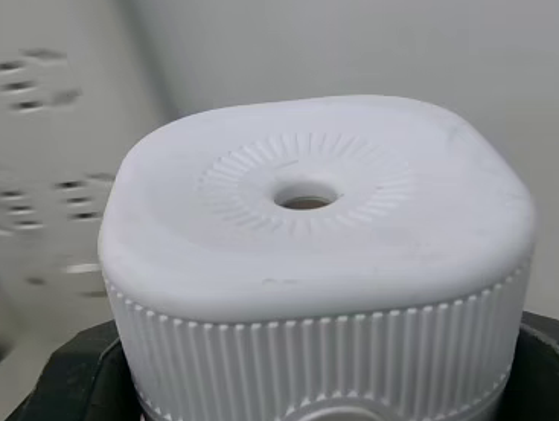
1. What's the distance to pixel [267, 177] from the camera position, in inches? Round it. Say it as you would aloud.
three inches
2. What's the distance to pixel [151, 385] from the camera position, in inches? Round it. Say it as you would aloud.
three inches
3. What's the distance to pixel [137, 281] from the camera position, in inches? Round it. Say it as you would aloud.
three inches
4. What's the distance to pixel [412, 414] from the camera position, in inches? Round it. Say it as you would aloud.
three inches
5. What's the distance to pixel [506, 357] from the camera position, in inches? Round it. Say it as you would aloud.
three inches
6. What's the distance to pixel [405, 354] from the camera position, in inches? Round it. Say it as you would aloud.
three inches
